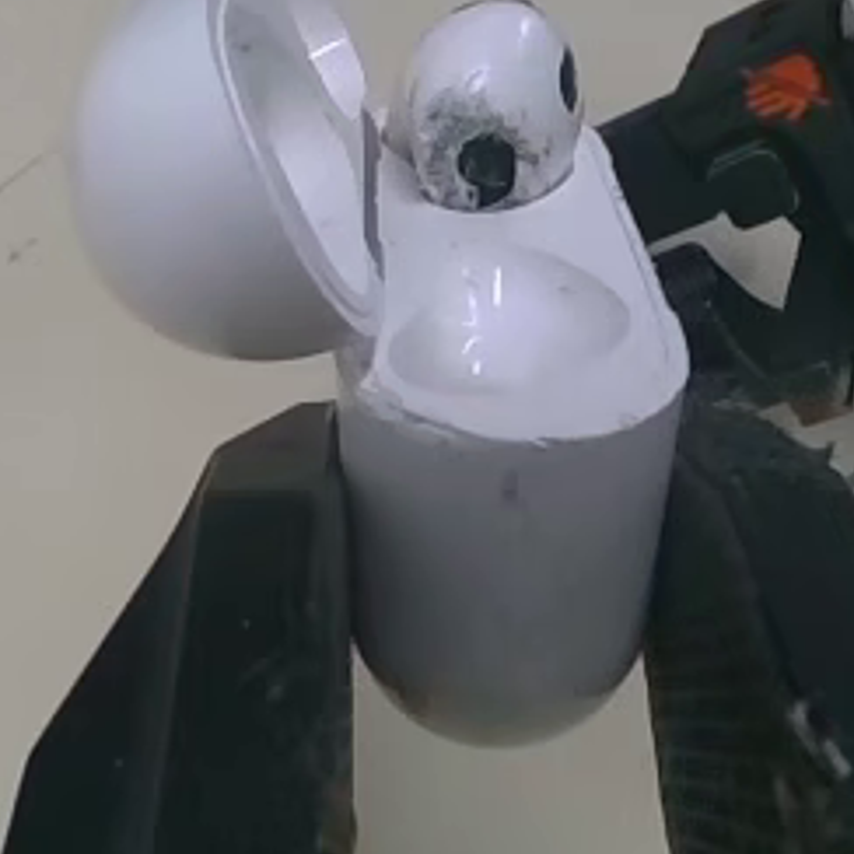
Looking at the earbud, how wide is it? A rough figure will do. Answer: Roughly 12 mm.
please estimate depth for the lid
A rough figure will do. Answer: Its depth is about 75 mm.
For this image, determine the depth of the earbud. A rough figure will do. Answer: That's 85 mm.
